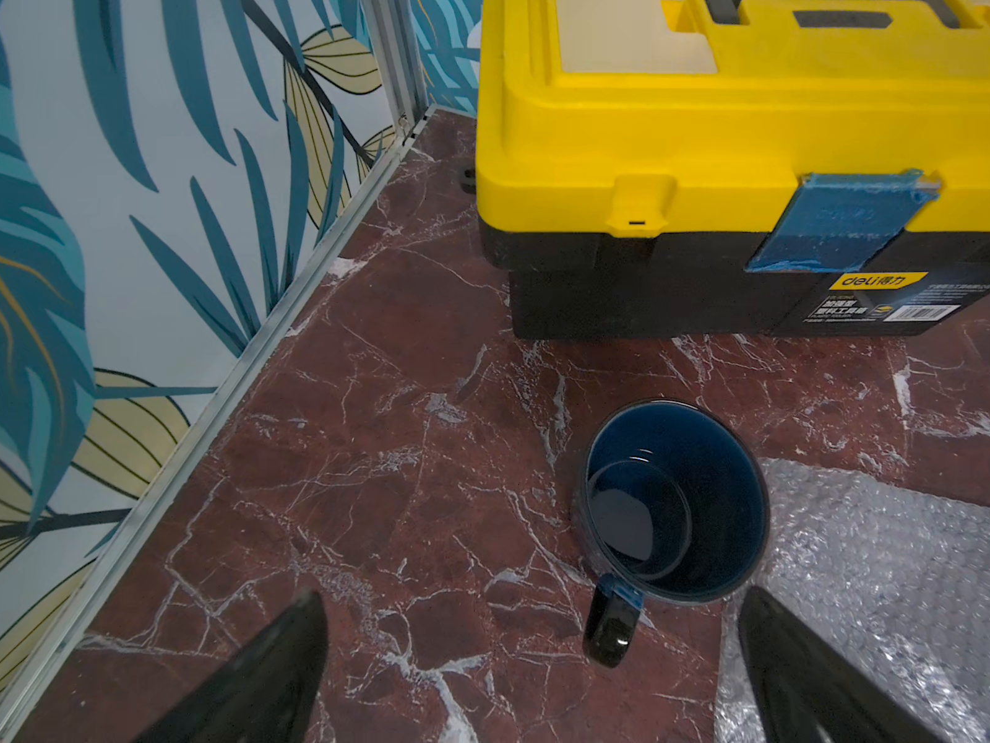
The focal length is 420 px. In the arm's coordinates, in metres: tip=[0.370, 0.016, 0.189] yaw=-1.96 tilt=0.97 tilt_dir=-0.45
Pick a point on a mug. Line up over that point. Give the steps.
Mug: pixel (671, 499)
Spot straight below the gripper: (507, 608)
Error right in the picture ≈ 0.105 m
Error up in the picture ≈ 0.058 m
Picture right, in the arm's axes = (cos(yaw), sin(yaw)) = (cos(-1.96), sin(-1.96)) = (-0.379, -0.925)
Picture up, in the arm's axes = (-sin(yaw), cos(yaw)) = (0.925, -0.379)
Move = error right × picture right + error up × picture up = 0.105 × (-0.379, -0.925) + 0.058 × (0.925, -0.379) = (0.014, -0.119) m
New position = tip + move = (0.370, 0.016) + (0.014, -0.119) = (0.384, -0.103) m
Distance to move = √(0.014² + (-0.119)²) = 0.120 m
Lined up already (within 0.02 m)? 0.120 ≥ 0.02, so no
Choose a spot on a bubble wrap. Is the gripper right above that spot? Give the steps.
Bubble wrap: pixel (968, 602)
Spot straight below the gripper: (507, 608)
Error right in the picture ≈ 0.285 m
Error up in the picture ≈ 0.001 m
Picture right, in the arm's axes = (cos(yaw), sin(yaw)) = (cos(-1.96), sin(-1.96)) = (-0.379, -0.925)
Picture up, in the arm's axes = (-sin(yaw), cos(yaw)) = (0.925, -0.379)
Move = error right × picture right + error up × picture up = 0.285 × (-0.379, -0.925) + 0.001 × (0.925, -0.379) = (-0.107, -0.264) m
New position = tip + move = (0.370, 0.016) + (-0.107, -0.264) = (0.263, -0.248) m
Distance to move = √((-0.107)² + (-0.264)²) = 0.285 m
Lined up (within 0.02 m)? 0.285 ≥ 0.02, so no
